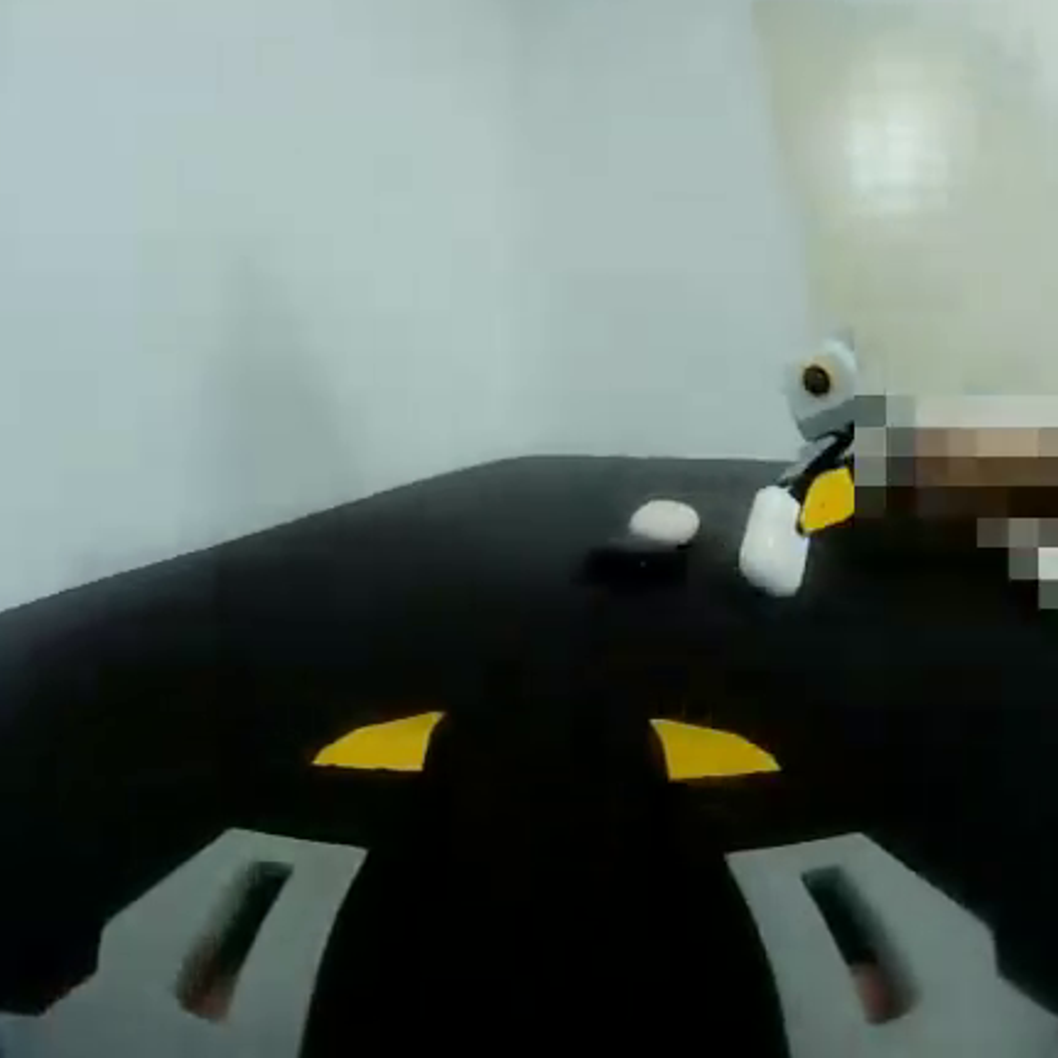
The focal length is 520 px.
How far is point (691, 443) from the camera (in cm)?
82.8
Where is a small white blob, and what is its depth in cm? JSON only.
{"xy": [668, 524], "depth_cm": 37.1}
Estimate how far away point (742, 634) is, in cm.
22.5
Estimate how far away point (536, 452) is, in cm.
94.4
